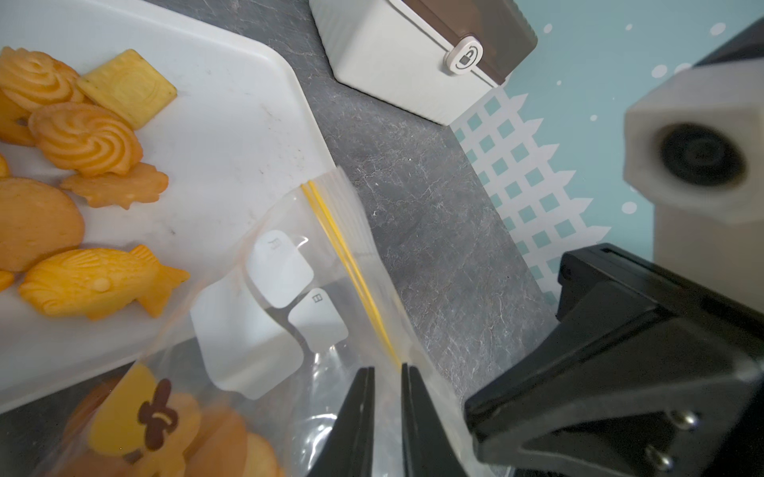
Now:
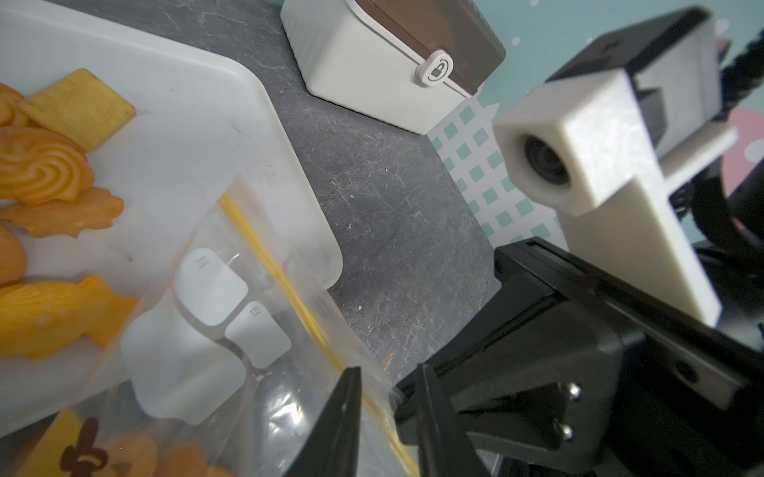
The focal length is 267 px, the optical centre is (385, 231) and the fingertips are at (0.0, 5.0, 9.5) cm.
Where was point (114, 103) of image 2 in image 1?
[158, 83]
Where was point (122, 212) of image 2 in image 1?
[167, 188]
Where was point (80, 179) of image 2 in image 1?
[131, 154]
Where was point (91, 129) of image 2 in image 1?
[139, 107]
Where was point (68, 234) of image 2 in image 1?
[120, 205]
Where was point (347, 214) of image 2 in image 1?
[371, 202]
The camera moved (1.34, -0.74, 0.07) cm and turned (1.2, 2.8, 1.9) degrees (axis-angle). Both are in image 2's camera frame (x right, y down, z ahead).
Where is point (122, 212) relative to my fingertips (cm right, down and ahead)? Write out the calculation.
Match in image 1: (167, 188)
Lens distortion: small
Without the rotation = (167, 188) rotated by (-1.2, -2.8, -1.9) degrees = (144, 200)
Shift in x = 144 - 122 = 22 px
Pixels from centre = 144 - 385 = -241 px
Depth = (focal length * move right - pixels from centre * move ahead) / shift = (267 * 1.34 - (-241) * 0.07) / 22 = (357.78 - (-16.87)) / 22 = 374.65 / 22 = 17.0 cm
Right of the camera = (x - centre x) * depth / focal length = (122 - 385) * 17.0 / 267 = -16.7 cm
Down from the camera = (y - centre y) * depth / focal length = (212 - 231) * 17.0 / 267 = -1.2 cm
From the fingertips = (right, down, depth) - fingertips = (-16.7, -1.2, 17.0) - (0.0, 5.0, 9.5) = (-16.7, -6.2, 7.5) cm
Between the fingers? no
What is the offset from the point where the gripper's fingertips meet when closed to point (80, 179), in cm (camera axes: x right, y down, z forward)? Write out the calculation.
Match in image 1: (131, 154)
Lens distortion: small
Without the rotation = (131, 154) rotated by (-1.2, -2.8, -1.9) degrees = (104, 165)
Shift in x = 104 - 80 = 24 px
Pixels from centre = 104 - 385 = -281 px
Depth = (focal length * move right - pixels from centre * move ahead) / shift = (267 * 1.34 - (-281) * 0.07) / 24 = (357.78 - (-19.67)) / 24 = 377.45 / 24 = 15.7 cm
Right of the camera ~ -18.0 cm
Down from the camera ~ -2.9 cm
From the fingertips = (right, down, depth) - fingertips = (-18.0, -2.9, 15.7) - (0.0, 5.0, 9.5) = (-18.0, -7.9, 6.2) cm
Between the fingers? no
